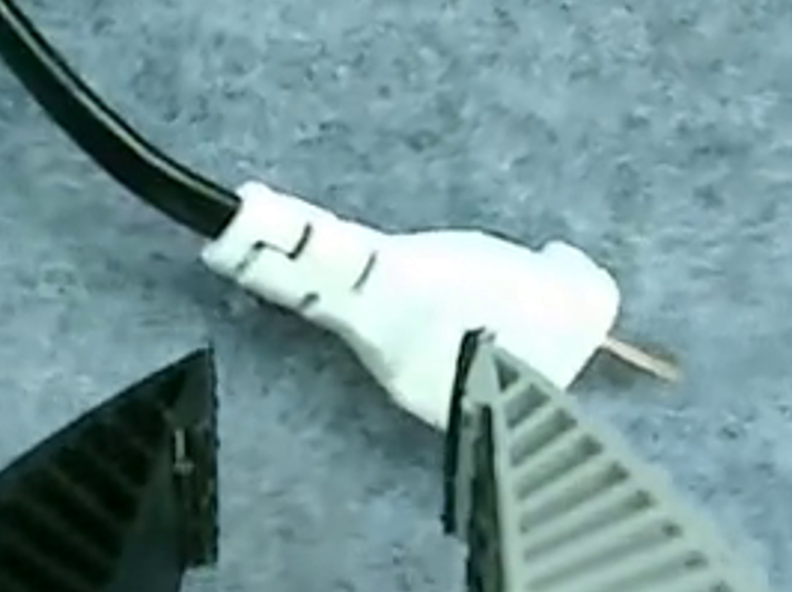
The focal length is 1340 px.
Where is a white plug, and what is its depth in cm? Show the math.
Position in the image: (400, 296)
Endpoints: (416, 414), (451, 232)
Apparent span = sqrt((451 - 416)**2 + (414 - 232)**2) = 185 px
True span ~ 1.9 cm
Depth = focal length * true span / apparent span = 1340 * 1.9 / 185 = 13.8 cm
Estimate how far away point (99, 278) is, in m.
0.140
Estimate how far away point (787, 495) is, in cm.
15.0
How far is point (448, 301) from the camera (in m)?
0.131
